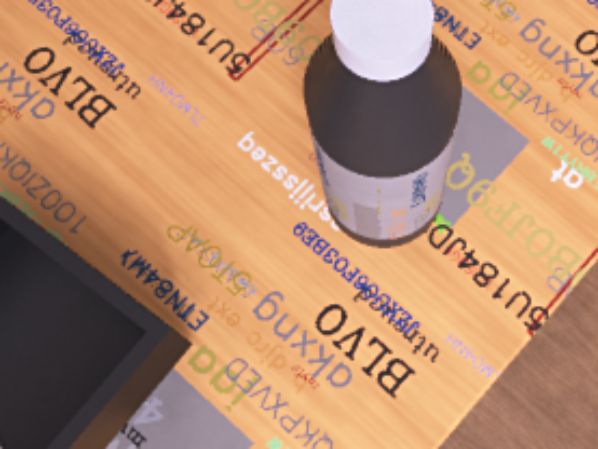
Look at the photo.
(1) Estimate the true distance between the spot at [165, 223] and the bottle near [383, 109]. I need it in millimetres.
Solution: 167 millimetres
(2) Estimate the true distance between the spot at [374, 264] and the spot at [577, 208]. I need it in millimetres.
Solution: 100 millimetres
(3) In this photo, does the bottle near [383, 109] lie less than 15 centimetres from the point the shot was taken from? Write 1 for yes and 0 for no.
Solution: 0
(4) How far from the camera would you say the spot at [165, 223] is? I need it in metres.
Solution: 0.410 metres
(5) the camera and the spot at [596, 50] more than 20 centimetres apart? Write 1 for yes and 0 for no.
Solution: 1
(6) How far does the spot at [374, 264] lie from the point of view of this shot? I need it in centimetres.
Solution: 39.4 centimetres
